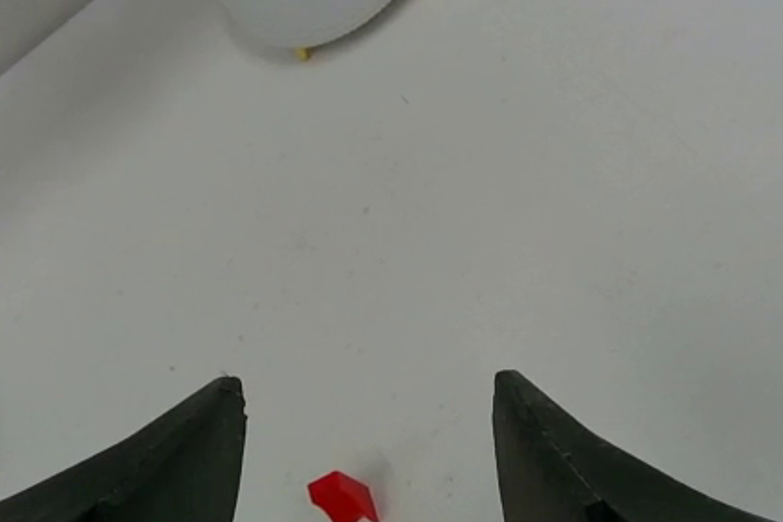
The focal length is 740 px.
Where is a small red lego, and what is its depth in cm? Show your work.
Position in the image: (346, 502)
Opposite edges: (329, 518), (363, 484)
Size in the image = sqrt((363 - 329)^2 + (518 - 484)^2) = 48 px
Physical size ≈ 2.1 cm
Depth = focal length * physical size / size in the image = 740 * 2.1 / 48 = 32.4 cm
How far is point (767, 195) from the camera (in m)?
0.33
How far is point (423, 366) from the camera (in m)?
0.36
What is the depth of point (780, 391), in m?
0.29
